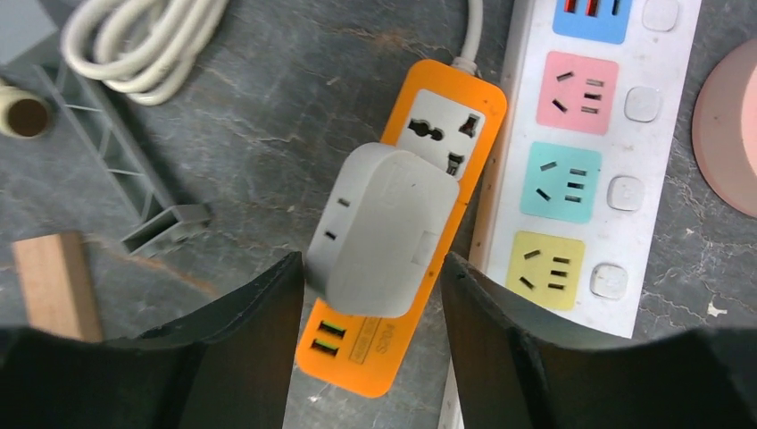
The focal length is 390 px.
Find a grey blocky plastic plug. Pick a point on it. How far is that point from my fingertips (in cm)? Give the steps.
Where the fingertips would meet: pixel (372, 259), depth: about 15.0 cm
Grey blocky plastic plug: pixel (384, 236), depth: about 14.4 cm
Ahead = object depth - fingertip depth = 14.4 - 15.0 = -0.6 cm
Right of the fingertips: about 0.4 cm
Down from the fingertips: about -0.9 cm
Total distance = sqrt(ahead^2 + right^2 + down^2) = sqrt((-0.6)^2 + 0.4^2 + (-0.9)^2) = 1.2 cm
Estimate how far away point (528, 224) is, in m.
0.180
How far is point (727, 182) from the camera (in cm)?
19.6
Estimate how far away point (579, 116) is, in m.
0.177
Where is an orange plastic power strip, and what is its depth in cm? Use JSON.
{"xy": [357, 358], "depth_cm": 18.2}
